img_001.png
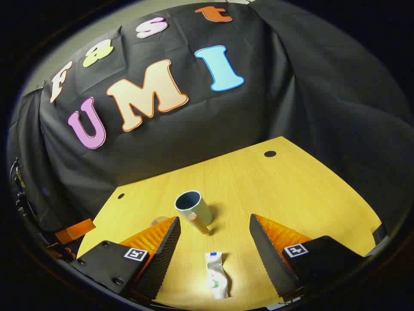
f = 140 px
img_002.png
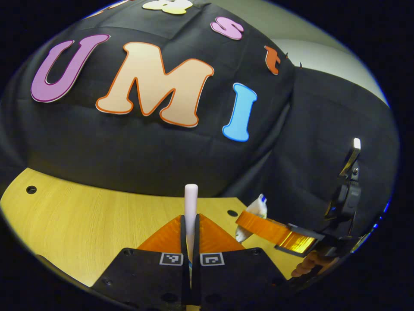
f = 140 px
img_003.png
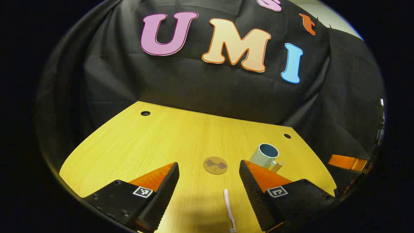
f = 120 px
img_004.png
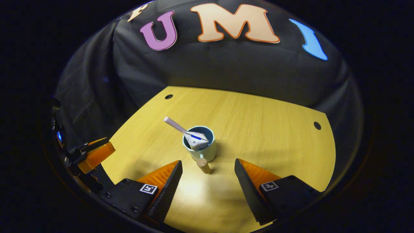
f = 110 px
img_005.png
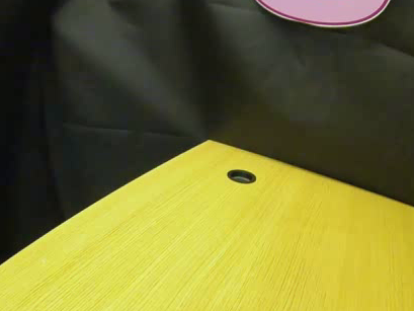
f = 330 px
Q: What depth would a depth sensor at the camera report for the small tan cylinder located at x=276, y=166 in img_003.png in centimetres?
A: Maybe 26 centimetres.
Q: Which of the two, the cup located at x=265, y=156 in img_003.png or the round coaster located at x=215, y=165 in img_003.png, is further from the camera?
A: The farther one is the round coaster.
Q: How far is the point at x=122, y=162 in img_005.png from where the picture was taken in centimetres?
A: Its depth is about 75 centimetres.
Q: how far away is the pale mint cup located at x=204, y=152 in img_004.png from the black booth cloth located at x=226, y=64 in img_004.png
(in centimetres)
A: 40 centimetres
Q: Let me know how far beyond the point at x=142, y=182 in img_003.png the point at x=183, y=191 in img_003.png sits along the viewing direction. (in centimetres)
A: Around 17 centimetres, I think.
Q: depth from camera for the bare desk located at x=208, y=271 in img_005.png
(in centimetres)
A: Approximately 36 centimetres.
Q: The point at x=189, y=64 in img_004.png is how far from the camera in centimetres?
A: 44 centimetres or so.
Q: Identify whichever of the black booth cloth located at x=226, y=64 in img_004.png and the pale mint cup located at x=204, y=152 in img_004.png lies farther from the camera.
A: The black booth cloth is deeper.
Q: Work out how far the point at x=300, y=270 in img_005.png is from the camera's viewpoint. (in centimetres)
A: About 38 centimetres from the camera.
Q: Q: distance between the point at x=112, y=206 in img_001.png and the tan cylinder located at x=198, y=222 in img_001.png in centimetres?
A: Around 58 centimetres.
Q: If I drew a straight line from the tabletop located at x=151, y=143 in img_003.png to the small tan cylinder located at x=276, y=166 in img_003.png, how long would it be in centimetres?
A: roughly 41 centimetres
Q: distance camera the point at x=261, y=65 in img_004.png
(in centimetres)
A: 32 centimetres from the camera.
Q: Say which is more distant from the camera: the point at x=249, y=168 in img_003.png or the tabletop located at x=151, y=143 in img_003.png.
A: The tabletop located at x=151, y=143 in img_003.png lies farther out.
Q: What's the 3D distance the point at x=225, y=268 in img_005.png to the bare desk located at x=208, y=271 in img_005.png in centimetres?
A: Close to 2 centimetres.
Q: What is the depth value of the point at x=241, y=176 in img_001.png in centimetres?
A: That's 46 centimetres.
